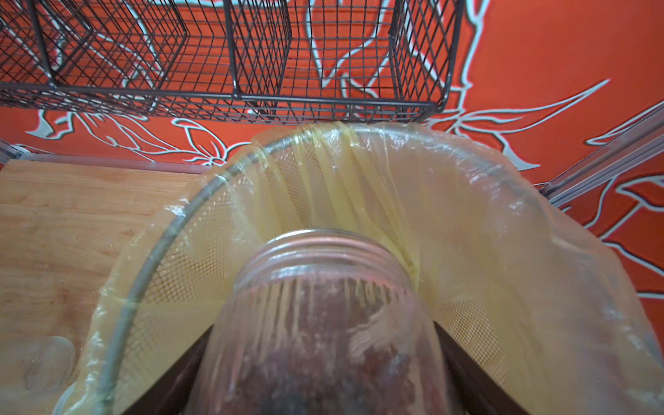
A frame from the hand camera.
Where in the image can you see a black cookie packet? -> no black cookie packet visible
What's the distance to the bin @ (172, 230) from the camera position in cm? Round it. Don't use digits. -> fourteen centimetres
Could you check which is nearer to the camera, the surface at (140, 267) or the surface at (202, 132)? -> the surface at (140, 267)
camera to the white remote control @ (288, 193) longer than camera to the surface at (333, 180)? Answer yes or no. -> not in frame
